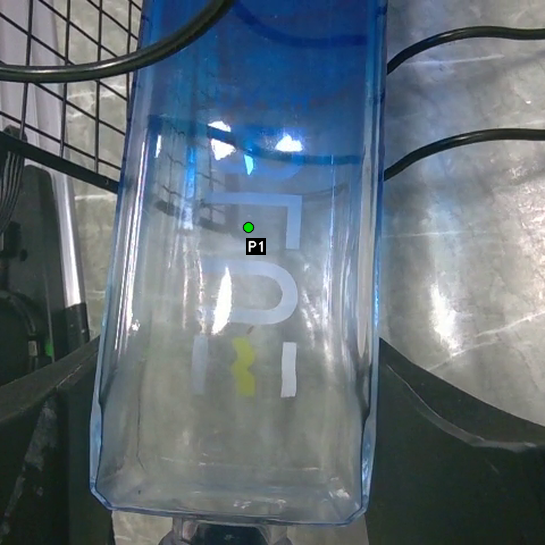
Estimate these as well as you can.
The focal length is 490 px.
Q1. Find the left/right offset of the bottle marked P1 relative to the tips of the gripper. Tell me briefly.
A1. Just about 0.3 centimetres to the right.

